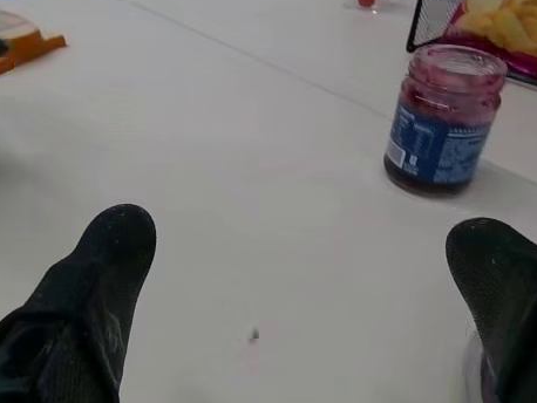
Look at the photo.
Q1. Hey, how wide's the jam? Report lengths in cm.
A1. 5.5

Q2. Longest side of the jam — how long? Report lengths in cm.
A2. 8.9

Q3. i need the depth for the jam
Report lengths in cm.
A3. 25.9

